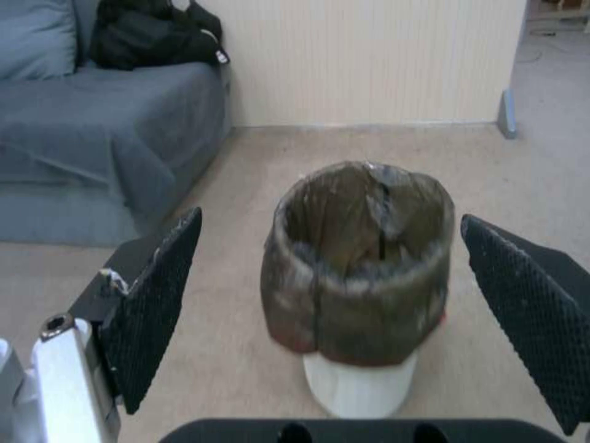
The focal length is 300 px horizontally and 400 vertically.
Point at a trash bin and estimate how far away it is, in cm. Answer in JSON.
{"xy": [359, 280], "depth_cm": 32.9}
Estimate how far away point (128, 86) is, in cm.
93.8
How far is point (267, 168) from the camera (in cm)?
115.5
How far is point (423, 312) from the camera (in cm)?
35.6
